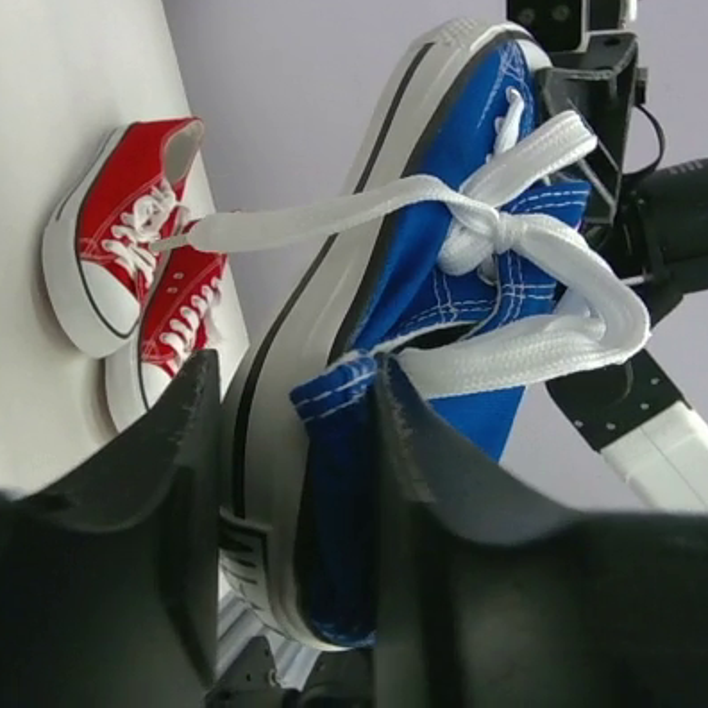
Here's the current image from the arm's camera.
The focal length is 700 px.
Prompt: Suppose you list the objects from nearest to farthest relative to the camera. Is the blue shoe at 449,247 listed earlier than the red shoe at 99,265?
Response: yes

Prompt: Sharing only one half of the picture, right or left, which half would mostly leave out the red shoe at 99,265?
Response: right

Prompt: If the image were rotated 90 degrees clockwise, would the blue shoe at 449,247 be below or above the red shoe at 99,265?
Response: below

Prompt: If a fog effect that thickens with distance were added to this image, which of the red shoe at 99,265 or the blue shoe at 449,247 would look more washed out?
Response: the red shoe

